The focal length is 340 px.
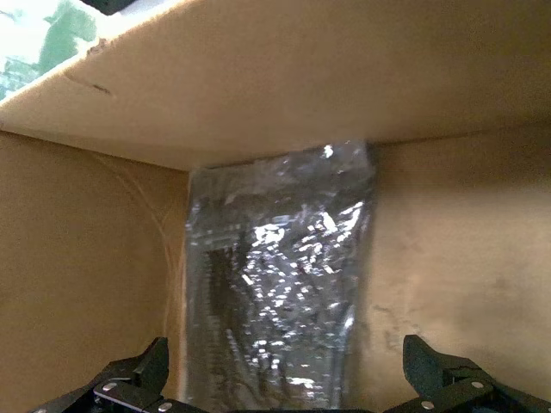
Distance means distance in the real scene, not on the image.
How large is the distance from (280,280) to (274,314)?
0.084ft

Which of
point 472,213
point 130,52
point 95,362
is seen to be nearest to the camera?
point 130,52

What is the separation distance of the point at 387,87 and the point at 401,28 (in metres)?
0.040

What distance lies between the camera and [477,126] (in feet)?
0.578

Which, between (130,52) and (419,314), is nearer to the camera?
(130,52)

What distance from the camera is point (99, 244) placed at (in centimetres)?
25.7

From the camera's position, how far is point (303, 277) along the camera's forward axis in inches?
9.53

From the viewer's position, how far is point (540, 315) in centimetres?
16.3

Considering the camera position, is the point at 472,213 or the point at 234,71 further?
the point at 472,213

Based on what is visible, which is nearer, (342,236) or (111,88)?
(111,88)

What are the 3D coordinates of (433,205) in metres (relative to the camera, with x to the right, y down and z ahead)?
(0.094, 0.000, 0.198)

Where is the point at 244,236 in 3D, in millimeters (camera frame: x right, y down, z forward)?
(-24, 26, 277)

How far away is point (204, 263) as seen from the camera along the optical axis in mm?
300

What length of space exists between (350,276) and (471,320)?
7.2 cm

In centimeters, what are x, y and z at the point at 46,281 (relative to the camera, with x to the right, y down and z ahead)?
(-15.3, 5.2, 22.6)

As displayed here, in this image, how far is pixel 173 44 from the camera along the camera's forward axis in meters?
0.110

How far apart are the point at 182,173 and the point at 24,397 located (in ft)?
0.659

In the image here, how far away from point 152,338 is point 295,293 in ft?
0.451

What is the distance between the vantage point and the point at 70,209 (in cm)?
24.0

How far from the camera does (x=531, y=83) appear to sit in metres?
0.128

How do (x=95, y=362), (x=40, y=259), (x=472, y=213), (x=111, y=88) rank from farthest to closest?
1. (x=95, y=362)
2. (x=40, y=259)
3. (x=472, y=213)
4. (x=111, y=88)

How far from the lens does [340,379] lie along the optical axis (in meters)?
0.217

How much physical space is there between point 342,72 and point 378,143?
0.101m
